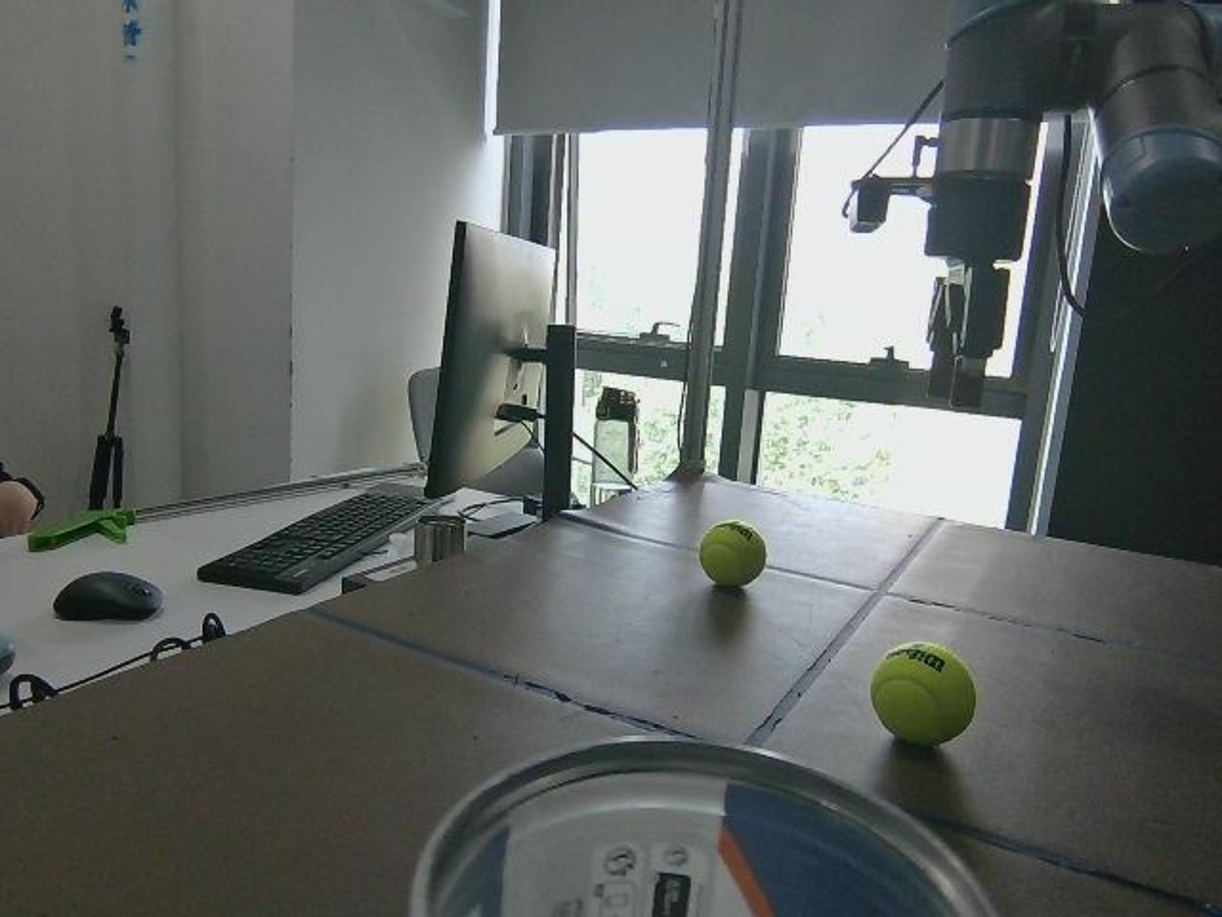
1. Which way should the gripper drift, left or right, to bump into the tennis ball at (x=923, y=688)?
right
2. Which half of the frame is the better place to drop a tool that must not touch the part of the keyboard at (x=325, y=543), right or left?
right
